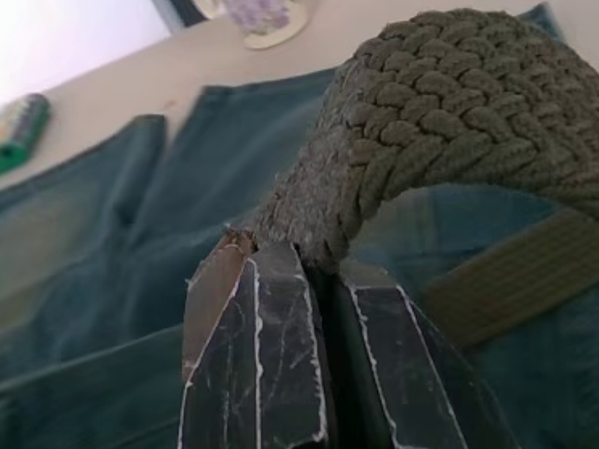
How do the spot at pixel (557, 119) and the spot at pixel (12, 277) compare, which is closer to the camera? spot at pixel (557, 119)
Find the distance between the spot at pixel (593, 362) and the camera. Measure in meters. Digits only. 0.227
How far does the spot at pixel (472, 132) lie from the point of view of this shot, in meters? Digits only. 0.087
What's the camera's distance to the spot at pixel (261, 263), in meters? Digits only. 0.087
